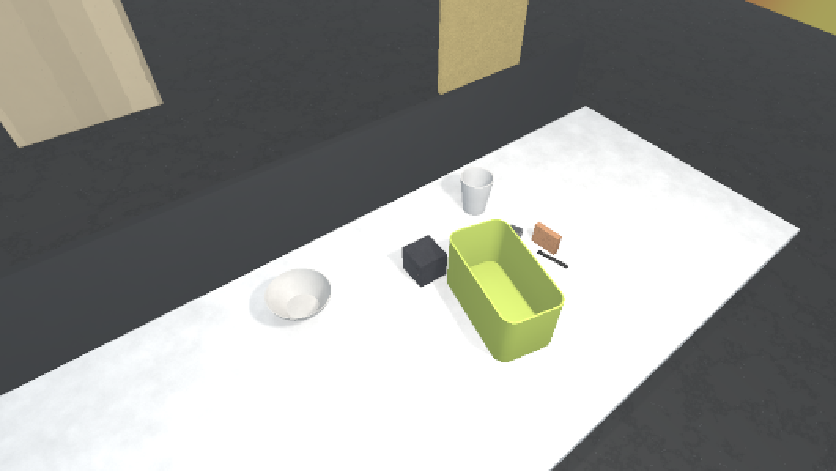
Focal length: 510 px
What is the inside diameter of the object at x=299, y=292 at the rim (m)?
approximately 0.129 m
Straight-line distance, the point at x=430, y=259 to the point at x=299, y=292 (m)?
approximately 0.289 m
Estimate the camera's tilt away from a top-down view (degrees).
approximately 45 deg
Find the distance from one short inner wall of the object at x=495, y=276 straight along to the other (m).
approximately 0.252 m
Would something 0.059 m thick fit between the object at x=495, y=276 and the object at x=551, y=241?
yes
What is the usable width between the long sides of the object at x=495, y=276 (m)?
approximately 0.130 m
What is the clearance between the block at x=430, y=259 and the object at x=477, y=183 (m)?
approximately 0.167 m
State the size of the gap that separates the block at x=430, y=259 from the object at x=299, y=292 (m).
approximately 0.170 m
